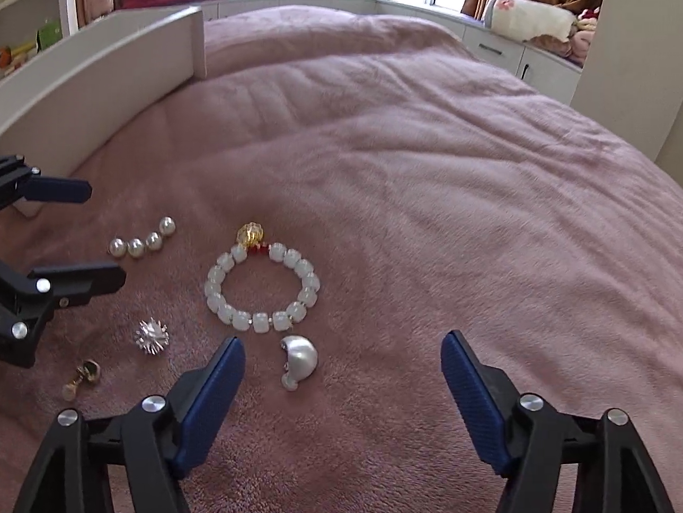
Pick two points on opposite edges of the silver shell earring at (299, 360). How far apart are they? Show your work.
Real size ≈ 2.3 cm
Edge pixels: (299, 335), (299, 382)
Size in the image = 382 - 335 = 47 px
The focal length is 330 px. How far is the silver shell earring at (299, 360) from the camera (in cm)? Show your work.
Distance = focal length · real size / size in the image = 330 · 2.3 / 47 = 16.1 cm
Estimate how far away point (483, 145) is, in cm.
31.7
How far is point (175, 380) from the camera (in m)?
0.142
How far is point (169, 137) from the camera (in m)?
0.261
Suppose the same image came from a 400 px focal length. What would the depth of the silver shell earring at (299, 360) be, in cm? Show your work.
Distance = focal length · real size / size in the image = 400 · 2.3 / 47 = 19.6 cm
